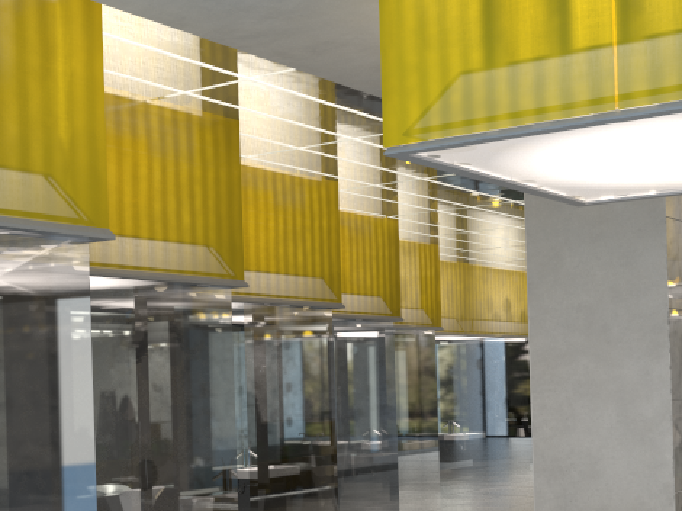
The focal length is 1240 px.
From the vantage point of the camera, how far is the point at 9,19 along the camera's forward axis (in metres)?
9.20

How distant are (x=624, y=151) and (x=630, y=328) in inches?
230

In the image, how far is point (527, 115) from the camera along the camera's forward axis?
7801 millimetres

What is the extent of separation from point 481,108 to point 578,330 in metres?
7.04

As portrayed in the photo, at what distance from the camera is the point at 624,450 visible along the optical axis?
1413 centimetres

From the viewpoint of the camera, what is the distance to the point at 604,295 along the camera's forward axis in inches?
567

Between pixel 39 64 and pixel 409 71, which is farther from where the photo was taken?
pixel 39 64

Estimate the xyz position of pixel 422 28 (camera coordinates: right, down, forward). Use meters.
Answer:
(0.50, -1.43, 8.22)

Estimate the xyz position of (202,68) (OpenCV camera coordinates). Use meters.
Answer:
(-1.43, -1.89, 12.85)

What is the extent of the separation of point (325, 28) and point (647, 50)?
9.90ft

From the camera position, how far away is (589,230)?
573 inches

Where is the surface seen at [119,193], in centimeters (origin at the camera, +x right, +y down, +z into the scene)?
(-239, -67, 1334)

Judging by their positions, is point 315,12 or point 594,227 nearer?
point 315,12

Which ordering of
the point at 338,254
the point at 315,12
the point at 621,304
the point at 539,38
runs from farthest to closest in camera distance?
1. the point at 338,254
2. the point at 621,304
3. the point at 315,12
4. the point at 539,38

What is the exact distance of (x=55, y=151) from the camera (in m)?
9.48

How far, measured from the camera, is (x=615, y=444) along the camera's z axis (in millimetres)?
14191

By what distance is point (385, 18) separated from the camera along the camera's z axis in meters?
8.37

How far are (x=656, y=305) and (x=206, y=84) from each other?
5.47m

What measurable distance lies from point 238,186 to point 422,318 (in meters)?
14.6

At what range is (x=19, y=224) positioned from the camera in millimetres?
9018

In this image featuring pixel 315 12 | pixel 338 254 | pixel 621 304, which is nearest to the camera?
pixel 315 12

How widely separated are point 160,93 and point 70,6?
13.2 feet

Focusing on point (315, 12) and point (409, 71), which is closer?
point (409, 71)
